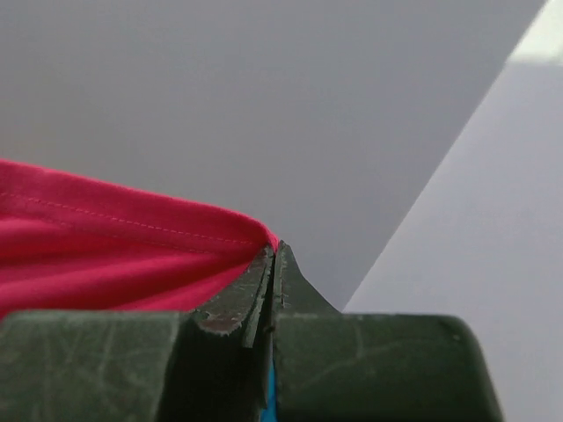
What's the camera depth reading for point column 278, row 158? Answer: About 73.9 cm.
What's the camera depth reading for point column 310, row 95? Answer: About 68.8 cm.
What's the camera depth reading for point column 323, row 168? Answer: About 74.2 cm.
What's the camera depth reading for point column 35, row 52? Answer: About 68.0 cm.
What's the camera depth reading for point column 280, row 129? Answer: About 71.6 cm.
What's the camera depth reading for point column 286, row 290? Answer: About 9.3 cm.
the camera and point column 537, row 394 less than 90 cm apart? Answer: yep
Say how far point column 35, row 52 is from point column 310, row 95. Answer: I get 55.3 cm.
